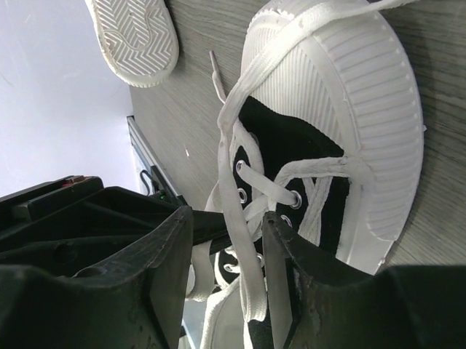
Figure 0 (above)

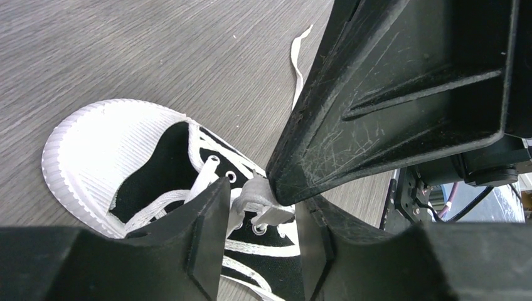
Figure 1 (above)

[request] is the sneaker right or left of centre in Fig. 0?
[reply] right
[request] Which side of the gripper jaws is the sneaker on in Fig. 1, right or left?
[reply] left
